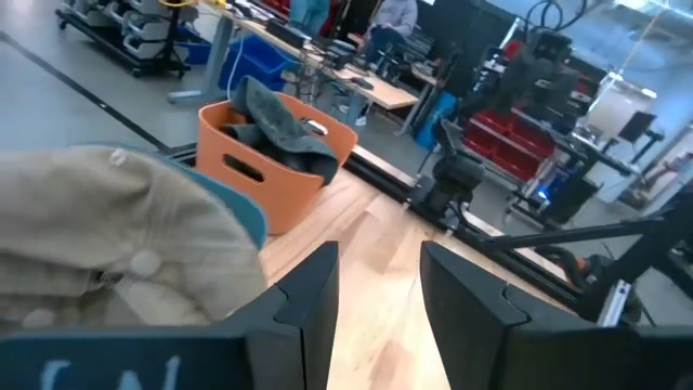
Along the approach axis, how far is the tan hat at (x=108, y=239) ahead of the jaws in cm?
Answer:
8.3 cm
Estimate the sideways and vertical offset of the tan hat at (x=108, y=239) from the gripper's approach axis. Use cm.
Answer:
Left 14.9 cm, down 3.5 cm
